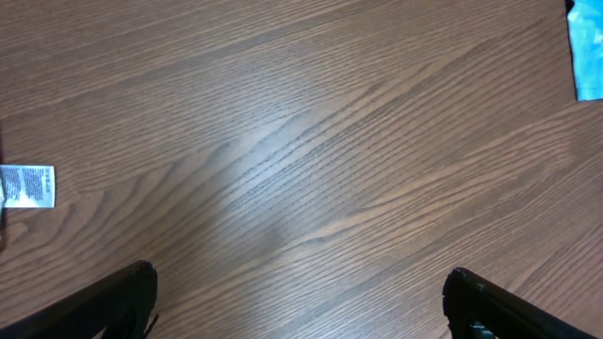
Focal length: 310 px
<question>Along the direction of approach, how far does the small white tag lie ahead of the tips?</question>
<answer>0.159 meters</answer>
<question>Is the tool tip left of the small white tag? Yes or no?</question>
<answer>No</answer>
